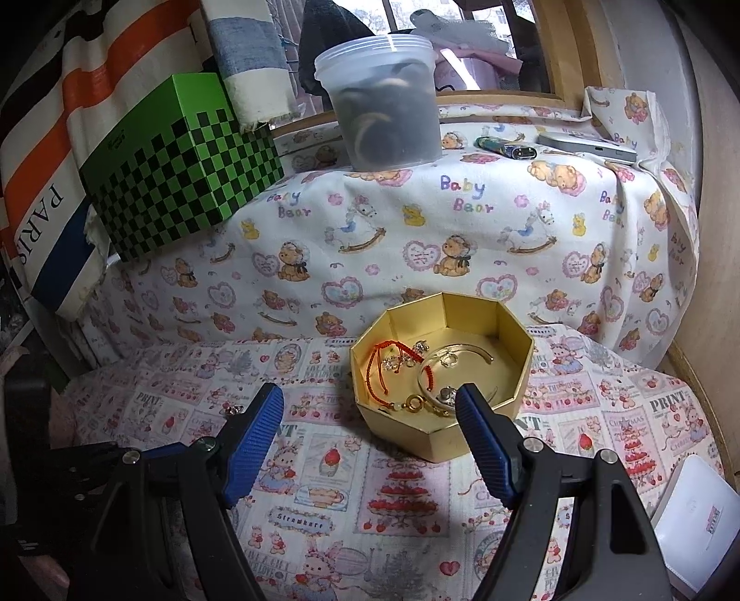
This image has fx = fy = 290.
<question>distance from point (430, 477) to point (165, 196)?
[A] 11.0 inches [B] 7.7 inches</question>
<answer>[A] 11.0 inches</answer>
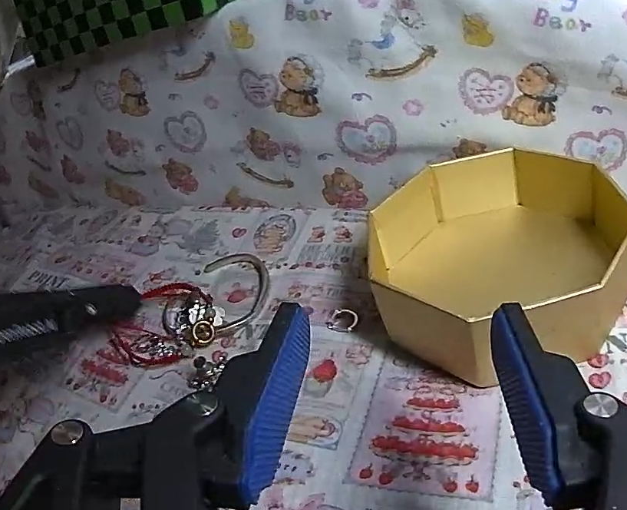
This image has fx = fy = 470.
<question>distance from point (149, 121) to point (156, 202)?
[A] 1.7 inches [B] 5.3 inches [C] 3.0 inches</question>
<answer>[C] 3.0 inches</answer>
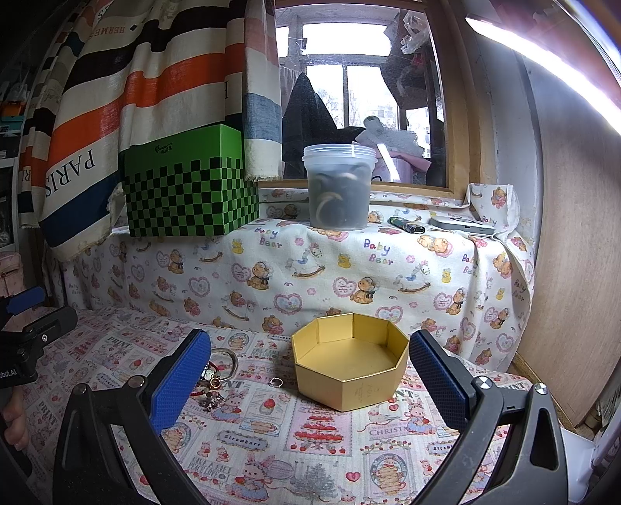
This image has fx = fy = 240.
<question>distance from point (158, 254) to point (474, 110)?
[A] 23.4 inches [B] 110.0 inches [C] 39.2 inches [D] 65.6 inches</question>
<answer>[A] 23.4 inches</answer>
